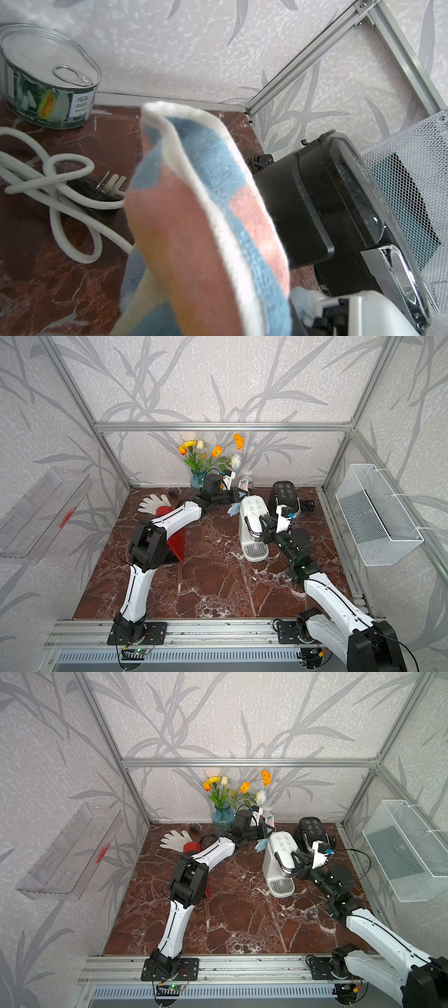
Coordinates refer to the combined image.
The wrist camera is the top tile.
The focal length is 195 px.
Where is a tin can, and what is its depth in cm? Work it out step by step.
Position in the image: (47, 78)
Edge pixels: (28, 121), (56, 31)
Size in pixels = √((56 - 28)² + (121 - 31)²) = 94 px
True size ≈ 9.5 cm
Distance = focal length · true size / size in pixels = 195 · 9.5 / 94 = 19.7 cm
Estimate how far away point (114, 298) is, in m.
0.20
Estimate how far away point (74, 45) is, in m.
0.22
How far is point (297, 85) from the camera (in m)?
0.57
